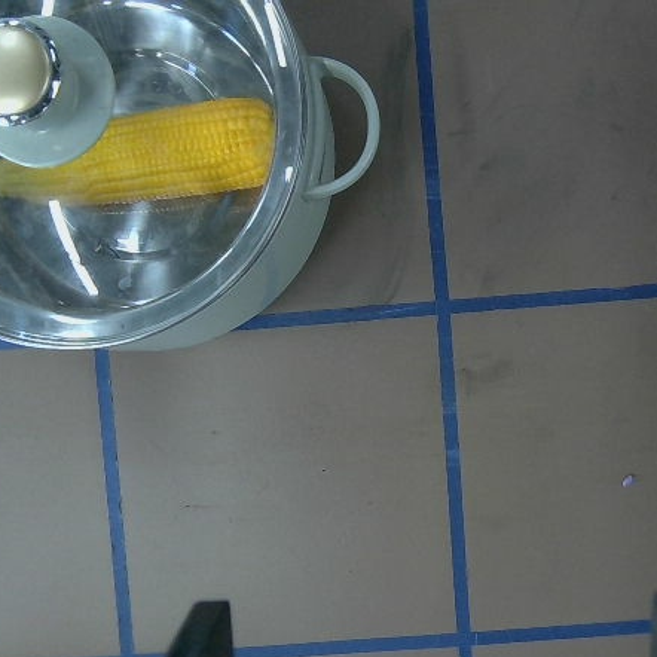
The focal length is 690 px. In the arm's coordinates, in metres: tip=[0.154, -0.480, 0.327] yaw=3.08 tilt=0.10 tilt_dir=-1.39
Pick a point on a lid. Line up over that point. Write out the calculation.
Lid: pixel (70, 222)
Where the gripper would land: (416, 442)
Offset right in the image ≈ -0.203 m
Offset up in the image ≈ 0.142 m
Image right, in the arm's axes = (cos(yaw), sin(yaw)) = (cos(3.08), sin(3.08)) = (-0.998, 0.062)
Image up, in the arm's axes = (-sin(yaw), cos(yaw)) = (-0.062, -0.998)
Move = offset right · image right + offset up · image up = -0.203 · (-0.998, 0.062) + 0.142 · (-0.062, -0.998) = (0.194, -0.154) m
New position = tip + move = (0.154, -0.480) + (0.194, -0.154) = (0.348, -0.634) m
Distance to move = √(0.194² + (-0.154)²) = 0.248 m
Lined up before moving (within 0.02 m)? 0.248 ≥ 0.02, so no
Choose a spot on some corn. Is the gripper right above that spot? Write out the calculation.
Corn: pixel (208, 147)
Where the gripper would land: (416, 442)
Offset right in the image ≈ -0.116 m
Offset up in the image ≈ 0.179 m
Image right, in the arm's axes = (cos(yaw), sin(yaw)) = (cos(3.08), sin(3.08)) = (-0.998, 0.062)
Image up, in the arm's axes = (-sin(yaw), cos(yaw)) = (-0.062, -0.998)
Move = offset right · image right + offset up · image up = -0.116 · (-0.998, 0.062) + 0.179 · (-0.062, -0.998) = (0.105, -0.186) m
New position = tip + move = (0.154, -0.480) + (0.105, -0.186) = (0.259, -0.666) m
Distance to move = √(0.105² + (-0.186)²) = 0.214 m
Lined up (within 0.02 m)? 0.214 ≥ 0.02, so no
